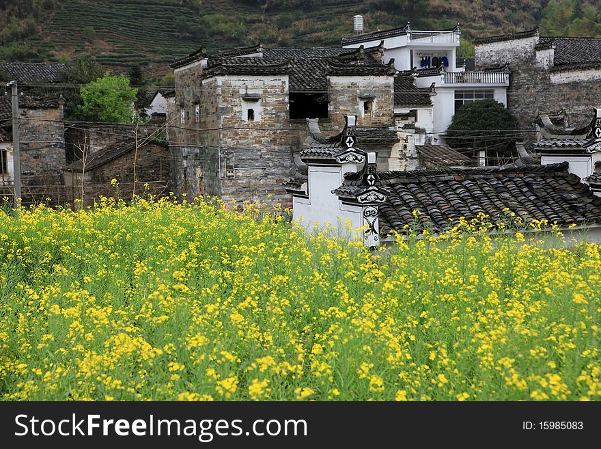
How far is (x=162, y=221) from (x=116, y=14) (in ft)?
184

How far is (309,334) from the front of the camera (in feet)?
25.3

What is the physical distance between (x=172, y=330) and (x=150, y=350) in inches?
28.6

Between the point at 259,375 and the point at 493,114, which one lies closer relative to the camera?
the point at 259,375

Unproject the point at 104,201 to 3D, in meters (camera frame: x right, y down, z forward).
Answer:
(-3.97, -0.47, 15.37)

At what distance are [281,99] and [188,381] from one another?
20.0 metres

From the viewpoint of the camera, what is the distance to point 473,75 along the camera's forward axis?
40.0 metres

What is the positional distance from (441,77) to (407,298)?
32.4 metres

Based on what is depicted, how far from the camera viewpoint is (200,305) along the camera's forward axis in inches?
321

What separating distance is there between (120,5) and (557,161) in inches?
2386

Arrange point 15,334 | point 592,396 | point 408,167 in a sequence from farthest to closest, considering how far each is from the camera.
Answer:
point 408,167
point 15,334
point 592,396

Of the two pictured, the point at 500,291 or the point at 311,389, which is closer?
the point at 311,389

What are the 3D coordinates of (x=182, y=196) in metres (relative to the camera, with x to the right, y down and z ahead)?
(-4.49, -1.06, 28.72)

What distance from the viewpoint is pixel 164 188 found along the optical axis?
1143 inches

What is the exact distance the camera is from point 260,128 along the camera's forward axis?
25.8 m

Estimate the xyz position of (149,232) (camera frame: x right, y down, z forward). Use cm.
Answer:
(-237, 13, 1190)

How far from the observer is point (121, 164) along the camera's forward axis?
89.2 ft

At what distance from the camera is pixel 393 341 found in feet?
21.6

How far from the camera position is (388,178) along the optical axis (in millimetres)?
11453

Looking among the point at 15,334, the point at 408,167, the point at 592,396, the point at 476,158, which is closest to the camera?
the point at 592,396

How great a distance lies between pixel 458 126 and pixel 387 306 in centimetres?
3166
